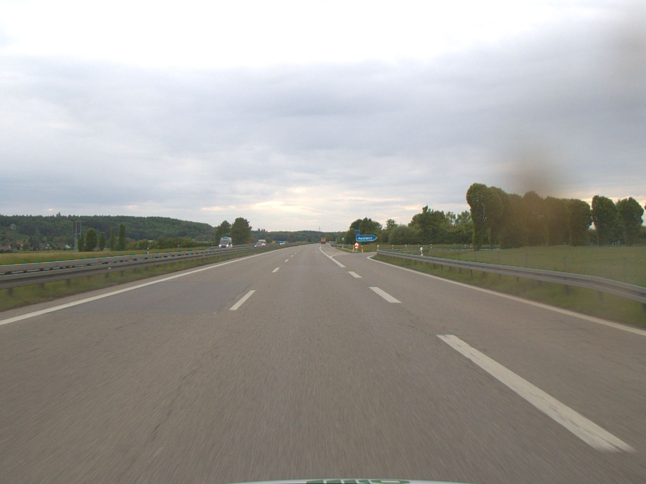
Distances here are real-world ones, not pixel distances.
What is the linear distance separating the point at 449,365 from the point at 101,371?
4.23 metres

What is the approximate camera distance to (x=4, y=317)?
13171 mm

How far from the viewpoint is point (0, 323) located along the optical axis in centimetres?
1216

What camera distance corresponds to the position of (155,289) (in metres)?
21.1

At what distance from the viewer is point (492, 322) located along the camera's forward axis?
1277 centimetres

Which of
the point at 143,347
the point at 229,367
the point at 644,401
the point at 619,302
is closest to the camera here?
the point at 644,401

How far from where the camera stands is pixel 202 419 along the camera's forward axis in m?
5.63

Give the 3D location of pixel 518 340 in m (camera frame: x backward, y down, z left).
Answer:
(-10.37, 1.49, -3.11)

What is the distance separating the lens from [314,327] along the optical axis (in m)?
11.8

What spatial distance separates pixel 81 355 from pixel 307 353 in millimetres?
3052

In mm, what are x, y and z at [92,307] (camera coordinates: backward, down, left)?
(-15198, 1459, 5365)

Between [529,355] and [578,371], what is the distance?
3.78ft

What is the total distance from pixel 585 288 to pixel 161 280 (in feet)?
51.2

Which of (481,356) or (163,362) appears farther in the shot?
(481,356)

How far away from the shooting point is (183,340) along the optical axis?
10139 mm

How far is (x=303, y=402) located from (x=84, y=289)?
15335mm

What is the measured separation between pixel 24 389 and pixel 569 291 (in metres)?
14.2

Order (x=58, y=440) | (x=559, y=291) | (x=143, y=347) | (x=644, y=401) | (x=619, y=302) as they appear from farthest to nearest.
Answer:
(x=559, y=291), (x=619, y=302), (x=143, y=347), (x=644, y=401), (x=58, y=440)

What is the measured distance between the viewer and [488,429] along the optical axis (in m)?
5.40

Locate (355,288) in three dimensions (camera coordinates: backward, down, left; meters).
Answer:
(-21.81, 1.49, -1.09)

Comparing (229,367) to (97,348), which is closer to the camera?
(229,367)

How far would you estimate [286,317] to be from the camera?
13537 mm

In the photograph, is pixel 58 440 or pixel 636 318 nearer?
pixel 58 440
